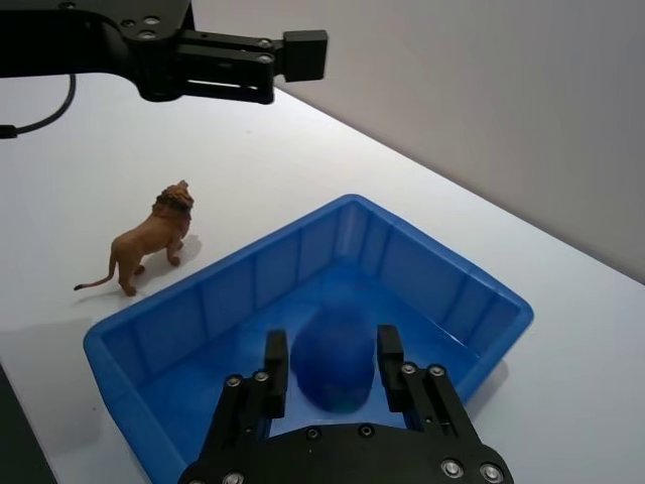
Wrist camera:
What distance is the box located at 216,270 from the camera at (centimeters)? 27.4
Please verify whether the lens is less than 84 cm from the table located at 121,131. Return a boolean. true
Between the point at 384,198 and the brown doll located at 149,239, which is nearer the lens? brown doll located at 149,239
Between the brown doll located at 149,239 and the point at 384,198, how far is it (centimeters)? 27.5
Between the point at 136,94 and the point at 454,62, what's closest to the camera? point at 454,62
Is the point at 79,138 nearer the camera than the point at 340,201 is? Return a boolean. false
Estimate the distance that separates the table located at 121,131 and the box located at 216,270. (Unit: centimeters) 36.7
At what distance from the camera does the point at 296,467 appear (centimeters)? 10.1
